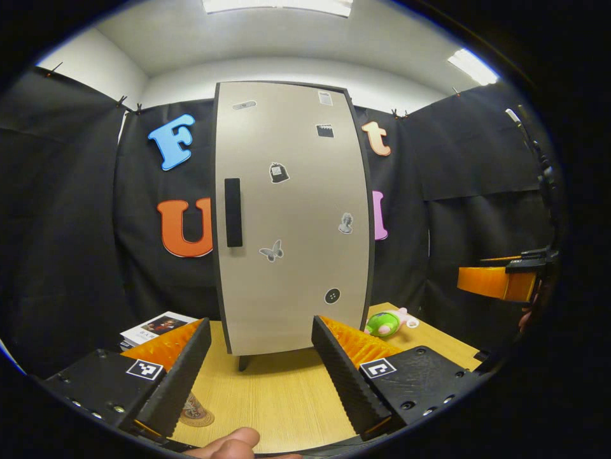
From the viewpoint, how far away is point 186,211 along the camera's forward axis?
2.617 feet

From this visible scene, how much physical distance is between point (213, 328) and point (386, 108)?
1788 millimetres

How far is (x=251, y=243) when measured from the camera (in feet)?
1.367

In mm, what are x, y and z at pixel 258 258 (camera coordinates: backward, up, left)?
(-422, -71, 100)

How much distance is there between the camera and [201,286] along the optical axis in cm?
79.0

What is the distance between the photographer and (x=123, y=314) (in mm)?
603

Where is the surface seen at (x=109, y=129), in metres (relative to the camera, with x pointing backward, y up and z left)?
(-0.542, 0.618, 0.963)

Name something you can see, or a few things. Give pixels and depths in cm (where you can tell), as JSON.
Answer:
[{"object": "round brown coaster", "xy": [196, 412]}, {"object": "black handle", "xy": [233, 212], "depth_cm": 39.4}, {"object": "tall cabinet", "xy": [293, 217], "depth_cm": 44.0}, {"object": "green-and-pink plush toy", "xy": [385, 322], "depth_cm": 59.4}]

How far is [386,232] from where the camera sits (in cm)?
100.8

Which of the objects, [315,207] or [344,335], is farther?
[315,207]

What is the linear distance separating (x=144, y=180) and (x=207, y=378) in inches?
39.29

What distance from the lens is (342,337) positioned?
0.112m

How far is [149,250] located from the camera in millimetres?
730

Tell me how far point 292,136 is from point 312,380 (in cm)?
74.1

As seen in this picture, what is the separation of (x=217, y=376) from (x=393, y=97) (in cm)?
202.8

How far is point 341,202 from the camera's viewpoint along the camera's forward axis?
468 millimetres

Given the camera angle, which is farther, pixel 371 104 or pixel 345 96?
pixel 371 104

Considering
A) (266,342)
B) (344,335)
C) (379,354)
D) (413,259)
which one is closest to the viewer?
(379,354)
